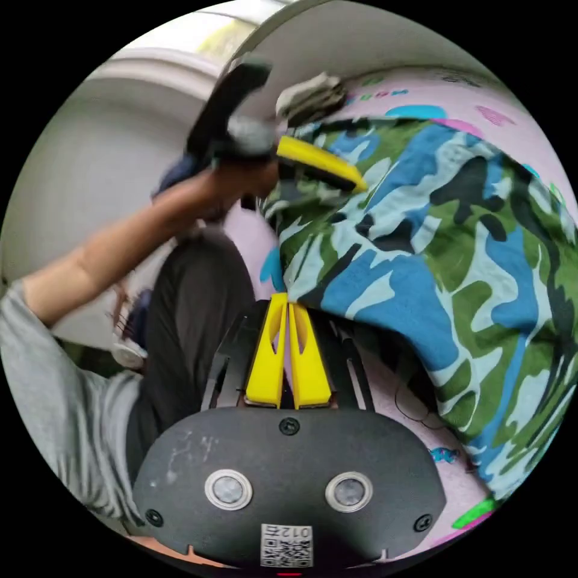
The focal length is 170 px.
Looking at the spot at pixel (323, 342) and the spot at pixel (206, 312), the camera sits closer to the spot at pixel (323, 342).
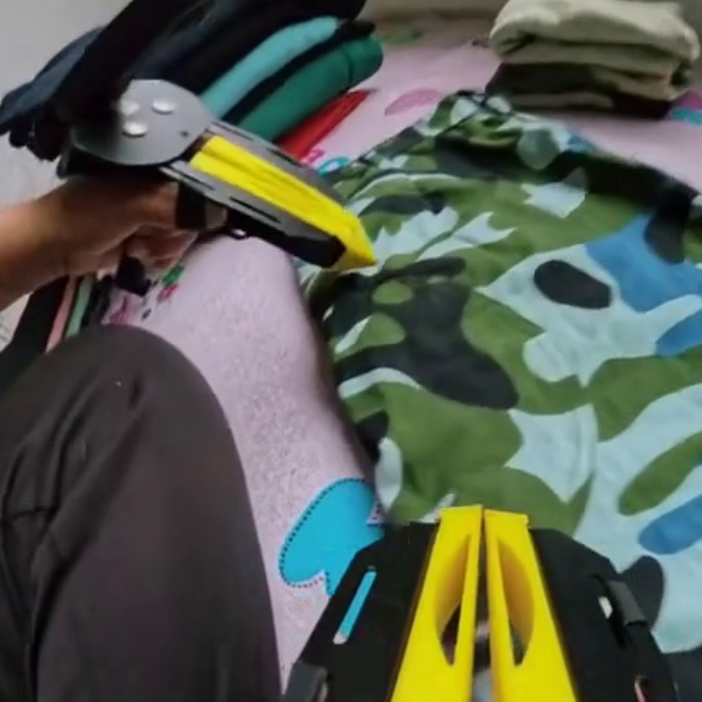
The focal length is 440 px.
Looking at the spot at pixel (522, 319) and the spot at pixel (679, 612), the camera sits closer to the spot at pixel (679, 612).
